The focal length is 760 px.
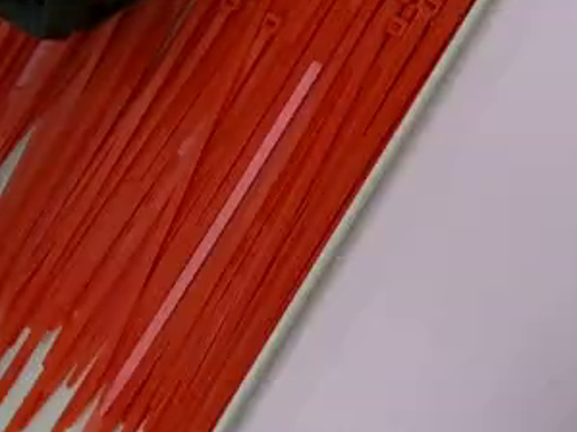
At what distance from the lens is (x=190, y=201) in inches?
14.39

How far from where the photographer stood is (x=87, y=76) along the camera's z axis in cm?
40.9

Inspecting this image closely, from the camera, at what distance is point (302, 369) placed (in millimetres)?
332

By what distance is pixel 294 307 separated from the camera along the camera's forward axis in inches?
13.01

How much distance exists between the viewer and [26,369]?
38.7 cm

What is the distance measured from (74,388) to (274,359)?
0.10 metres

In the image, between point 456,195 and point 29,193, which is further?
point 29,193

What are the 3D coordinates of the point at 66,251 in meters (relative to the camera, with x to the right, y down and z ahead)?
(-0.110, 0.018, 0.390)

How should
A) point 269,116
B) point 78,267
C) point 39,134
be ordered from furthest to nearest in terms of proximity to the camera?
point 39,134 → point 78,267 → point 269,116

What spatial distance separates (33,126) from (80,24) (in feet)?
0.36

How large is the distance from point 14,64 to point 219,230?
0.17 meters

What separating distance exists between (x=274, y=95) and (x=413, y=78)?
0.222ft

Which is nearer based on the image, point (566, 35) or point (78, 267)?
point (566, 35)

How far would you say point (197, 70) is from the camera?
381 mm

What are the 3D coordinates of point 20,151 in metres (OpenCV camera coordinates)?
(-0.143, -0.035, 0.420)

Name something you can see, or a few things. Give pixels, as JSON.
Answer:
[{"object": "ties", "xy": [222, 118]}]

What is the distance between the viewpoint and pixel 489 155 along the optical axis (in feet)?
1.05

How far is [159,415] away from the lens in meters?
0.35
